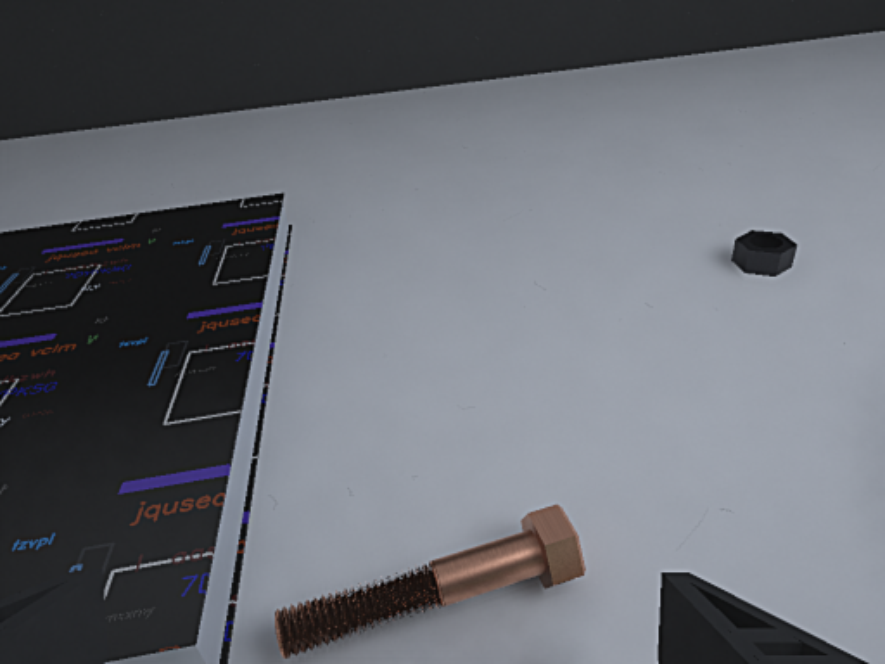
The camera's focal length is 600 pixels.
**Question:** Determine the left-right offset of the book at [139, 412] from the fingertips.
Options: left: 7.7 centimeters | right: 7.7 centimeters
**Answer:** left: 7.7 centimeters

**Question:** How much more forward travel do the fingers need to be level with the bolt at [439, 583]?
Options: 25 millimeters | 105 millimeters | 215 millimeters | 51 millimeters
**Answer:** 25 millimeters

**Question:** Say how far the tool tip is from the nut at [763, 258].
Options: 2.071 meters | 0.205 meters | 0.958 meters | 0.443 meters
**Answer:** 0.205 meters

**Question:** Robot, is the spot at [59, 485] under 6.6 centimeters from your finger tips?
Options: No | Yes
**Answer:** No

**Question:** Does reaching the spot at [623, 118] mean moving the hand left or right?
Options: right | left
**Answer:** right

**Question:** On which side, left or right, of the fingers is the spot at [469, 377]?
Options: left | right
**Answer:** right

